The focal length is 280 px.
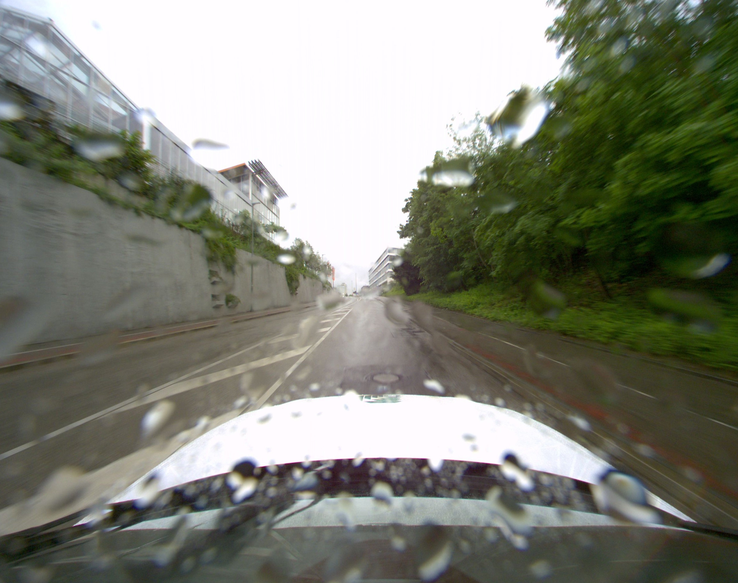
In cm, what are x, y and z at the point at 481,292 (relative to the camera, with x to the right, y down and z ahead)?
(671, 18, 1721)

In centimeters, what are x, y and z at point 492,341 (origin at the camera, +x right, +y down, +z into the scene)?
(307, 133, 718)

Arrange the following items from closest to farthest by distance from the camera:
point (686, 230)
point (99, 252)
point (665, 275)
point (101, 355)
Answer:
1. point (686, 230)
2. point (101, 355)
3. point (665, 275)
4. point (99, 252)

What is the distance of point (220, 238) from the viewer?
1832 cm

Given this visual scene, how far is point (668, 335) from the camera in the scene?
4823mm

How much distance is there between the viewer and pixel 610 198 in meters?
6.39

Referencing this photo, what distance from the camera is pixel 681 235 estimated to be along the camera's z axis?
513cm

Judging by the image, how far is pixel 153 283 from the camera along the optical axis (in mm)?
12141

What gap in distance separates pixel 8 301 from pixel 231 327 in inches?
245

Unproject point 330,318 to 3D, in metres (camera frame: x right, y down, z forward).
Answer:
(-2.52, 1.61, 15.92)

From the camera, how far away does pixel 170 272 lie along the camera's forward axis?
13.2 metres

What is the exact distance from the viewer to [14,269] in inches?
301

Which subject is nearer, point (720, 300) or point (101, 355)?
point (720, 300)

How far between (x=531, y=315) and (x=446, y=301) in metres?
9.56

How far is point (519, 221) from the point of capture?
800 centimetres

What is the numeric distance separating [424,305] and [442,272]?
158 inches

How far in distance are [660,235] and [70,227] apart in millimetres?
15986

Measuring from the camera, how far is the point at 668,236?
18.1ft

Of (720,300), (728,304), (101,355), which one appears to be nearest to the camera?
(728,304)

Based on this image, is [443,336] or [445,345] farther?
[443,336]

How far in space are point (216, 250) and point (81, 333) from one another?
28.4 feet

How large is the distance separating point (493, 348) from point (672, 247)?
416 centimetres

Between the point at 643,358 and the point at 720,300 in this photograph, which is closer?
the point at 643,358
